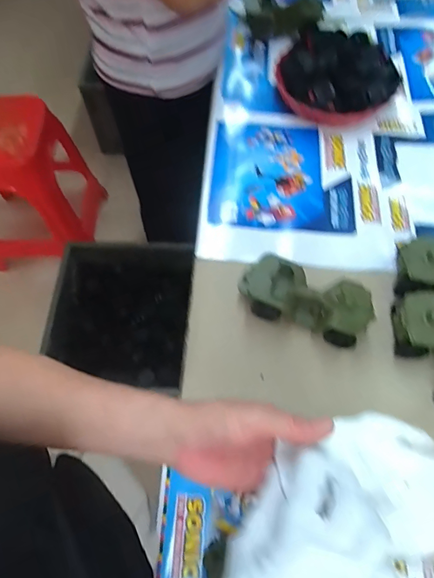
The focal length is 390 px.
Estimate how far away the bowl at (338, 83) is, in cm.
77.5
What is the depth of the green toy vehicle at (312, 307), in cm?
56.2
